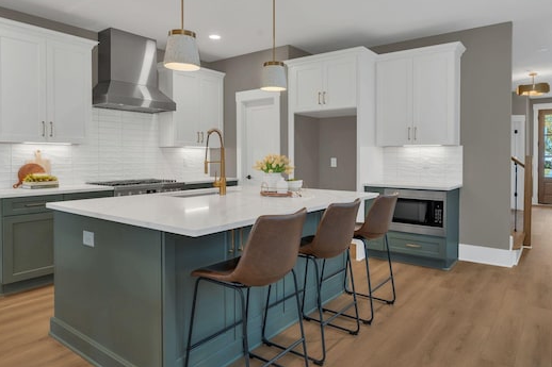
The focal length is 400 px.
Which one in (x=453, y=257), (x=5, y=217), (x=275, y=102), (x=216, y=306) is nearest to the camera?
(x=216, y=306)

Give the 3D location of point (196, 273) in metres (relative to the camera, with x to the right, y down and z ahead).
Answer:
(-0.40, 0.46, 2.05)

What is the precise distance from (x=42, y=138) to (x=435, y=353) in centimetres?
397

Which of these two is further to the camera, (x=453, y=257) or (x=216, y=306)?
(x=453, y=257)

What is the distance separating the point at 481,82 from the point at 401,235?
6.48 feet

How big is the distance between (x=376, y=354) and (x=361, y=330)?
34cm

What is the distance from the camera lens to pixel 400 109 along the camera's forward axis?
4.74 m

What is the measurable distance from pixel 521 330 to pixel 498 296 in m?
0.72

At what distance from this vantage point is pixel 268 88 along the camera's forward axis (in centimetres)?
350

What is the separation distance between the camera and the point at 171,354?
2.07 metres

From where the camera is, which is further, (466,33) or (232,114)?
(232,114)

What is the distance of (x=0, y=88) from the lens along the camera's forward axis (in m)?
3.73

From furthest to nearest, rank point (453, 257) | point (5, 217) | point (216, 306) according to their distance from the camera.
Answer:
point (453, 257) → point (5, 217) → point (216, 306)

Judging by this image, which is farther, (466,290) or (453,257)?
(453,257)

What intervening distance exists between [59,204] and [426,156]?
4037mm

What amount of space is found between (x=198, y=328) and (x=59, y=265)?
1163mm

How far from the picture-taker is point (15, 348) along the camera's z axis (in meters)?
2.63

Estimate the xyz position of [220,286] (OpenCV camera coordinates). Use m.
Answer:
(-0.32, 0.60, 2.32)

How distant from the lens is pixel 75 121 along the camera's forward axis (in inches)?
169

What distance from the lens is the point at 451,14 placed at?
13.4ft

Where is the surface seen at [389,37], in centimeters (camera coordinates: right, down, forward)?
(142, -182, 485)

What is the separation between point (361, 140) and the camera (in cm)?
469

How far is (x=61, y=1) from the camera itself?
3891mm
